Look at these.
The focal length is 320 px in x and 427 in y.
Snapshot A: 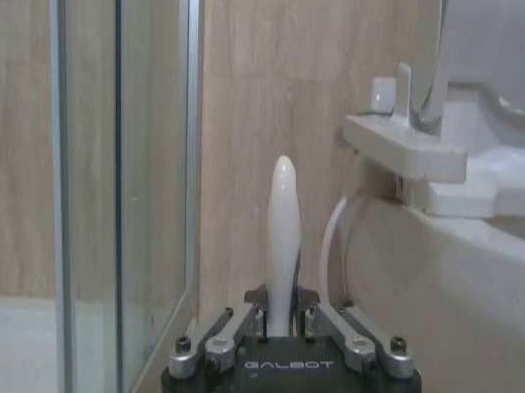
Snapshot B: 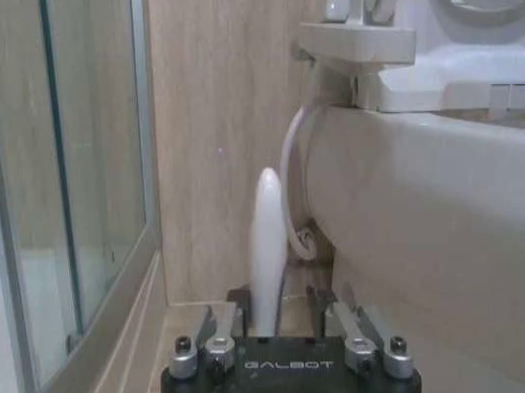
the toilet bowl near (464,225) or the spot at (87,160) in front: toilet bowl near (464,225)
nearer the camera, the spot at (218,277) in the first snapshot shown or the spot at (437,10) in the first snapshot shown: spot at (437,10) in the first snapshot shown
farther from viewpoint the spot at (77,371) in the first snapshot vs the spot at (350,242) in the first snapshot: spot at (350,242) in the first snapshot
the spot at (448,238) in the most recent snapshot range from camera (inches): 12.8
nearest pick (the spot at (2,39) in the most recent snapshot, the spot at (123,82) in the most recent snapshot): spot at (2,39) in the most recent snapshot
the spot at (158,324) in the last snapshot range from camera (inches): 24.1
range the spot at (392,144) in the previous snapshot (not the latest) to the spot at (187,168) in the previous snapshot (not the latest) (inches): 17.1
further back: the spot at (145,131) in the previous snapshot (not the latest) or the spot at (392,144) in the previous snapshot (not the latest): spot at (145,131) in the previous snapshot (not the latest)
